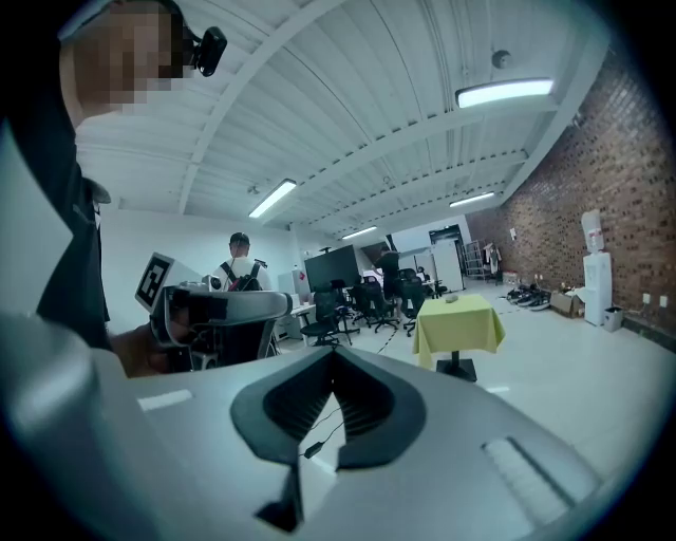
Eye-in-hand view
Depth estimate for the spot at pixel (223, 207), please.
[a] 2.6 feet
[b] 4.8 feet
[c] 8.7 feet
[c] 8.7 feet
At what distance from the camera does the spot at pixel (466, 201) appear?
[a] 10.1 feet
[b] 4.8 feet
[a] 10.1 feet
What's the z-distance of the spot at pixel (343, 258) from the camera?
[a] 15.4 feet
[b] 9.2 feet
[c] 25.9 feet
[d] 43.6 feet
[b] 9.2 feet
Roughly how much farther back than the spot at pixel (340, 167) is the spot at pixel (373, 185)?
[a] 9.3 feet
[b] 6.2 feet
[c] 4.1 feet
[d] 2.7 feet
[d] 2.7 feet
Looking at this photo, what's the depth of the spot at pixel (353, 282)?
[a] 9.1 feet
[b] 6.3 feet
[a] 9.1 feet
